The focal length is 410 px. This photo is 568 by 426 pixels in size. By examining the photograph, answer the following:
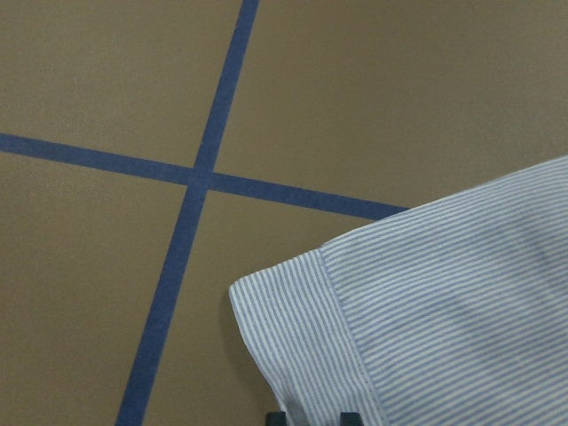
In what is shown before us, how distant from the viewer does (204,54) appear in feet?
0.81

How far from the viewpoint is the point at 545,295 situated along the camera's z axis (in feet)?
0.64

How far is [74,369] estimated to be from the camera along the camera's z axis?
0.17 metres

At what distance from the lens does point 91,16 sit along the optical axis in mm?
252

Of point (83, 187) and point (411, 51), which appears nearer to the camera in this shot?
point (83, 187)

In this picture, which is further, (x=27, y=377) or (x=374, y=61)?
(x=374, y=61)

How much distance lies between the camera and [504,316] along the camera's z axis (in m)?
0.19

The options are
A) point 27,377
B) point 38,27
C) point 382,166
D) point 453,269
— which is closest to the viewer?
point 27,377

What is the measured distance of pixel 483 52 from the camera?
265 mm

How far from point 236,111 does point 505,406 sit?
0.632 ft

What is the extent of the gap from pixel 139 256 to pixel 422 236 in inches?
5.35

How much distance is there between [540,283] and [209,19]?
23.8 cm

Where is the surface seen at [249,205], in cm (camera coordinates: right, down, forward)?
(-1.8, -0.5, 20.8)

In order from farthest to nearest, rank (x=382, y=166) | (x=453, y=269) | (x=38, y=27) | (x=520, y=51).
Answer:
1. (x=520, y=51)
2. (x=38, y=27)
3. (x=382, y=166)
4. (x=453, y=269)

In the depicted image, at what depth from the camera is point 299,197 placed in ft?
0.70

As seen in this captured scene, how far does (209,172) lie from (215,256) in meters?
0.05

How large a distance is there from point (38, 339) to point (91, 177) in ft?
0.26

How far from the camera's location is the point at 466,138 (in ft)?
0.77

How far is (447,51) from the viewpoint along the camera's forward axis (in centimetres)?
26.3

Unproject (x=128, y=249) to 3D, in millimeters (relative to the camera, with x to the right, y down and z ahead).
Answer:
(-74, 16, 194)

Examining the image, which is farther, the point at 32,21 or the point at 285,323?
the point at 32,21

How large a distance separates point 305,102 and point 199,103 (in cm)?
6.0

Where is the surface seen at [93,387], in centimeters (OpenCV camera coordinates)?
(-7.9, 7.1, 17.0)
